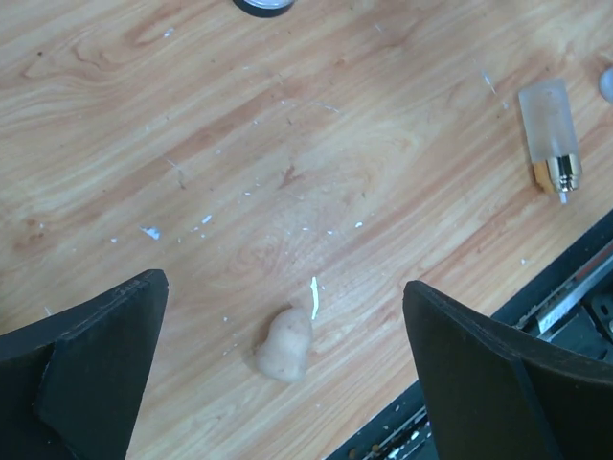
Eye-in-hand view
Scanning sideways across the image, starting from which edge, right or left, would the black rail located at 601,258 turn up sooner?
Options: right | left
right
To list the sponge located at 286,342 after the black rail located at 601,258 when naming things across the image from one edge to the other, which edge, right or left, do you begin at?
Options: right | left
right
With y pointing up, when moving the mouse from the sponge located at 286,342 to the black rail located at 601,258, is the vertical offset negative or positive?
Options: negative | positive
positive
